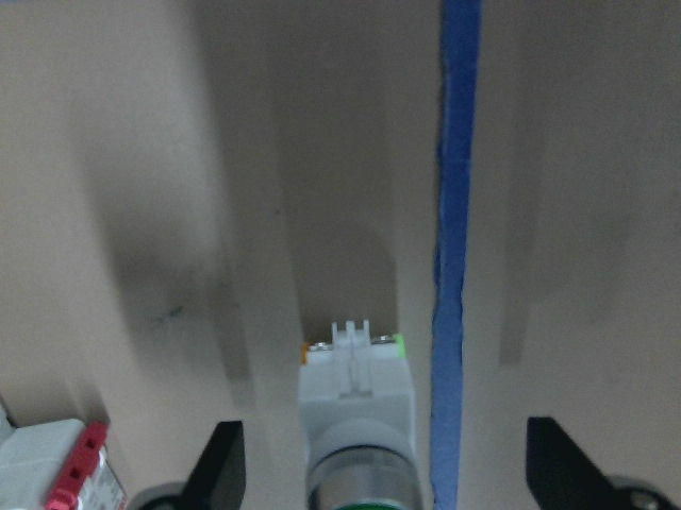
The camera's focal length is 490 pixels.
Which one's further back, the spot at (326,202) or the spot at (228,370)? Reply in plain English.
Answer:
My answer is the spot at (228,370).
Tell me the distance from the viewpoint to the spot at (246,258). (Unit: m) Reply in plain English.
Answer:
It's about 0.140 meters away.
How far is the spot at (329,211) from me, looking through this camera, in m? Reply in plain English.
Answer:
Estimated at 0.135 meters.
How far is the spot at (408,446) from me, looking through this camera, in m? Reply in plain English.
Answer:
Maybe 0.121 meters.
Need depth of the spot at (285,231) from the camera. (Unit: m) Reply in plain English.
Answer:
About 0.137 meters from the camera.
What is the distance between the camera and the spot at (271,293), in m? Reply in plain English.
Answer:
Estimated at 0.146 meters.
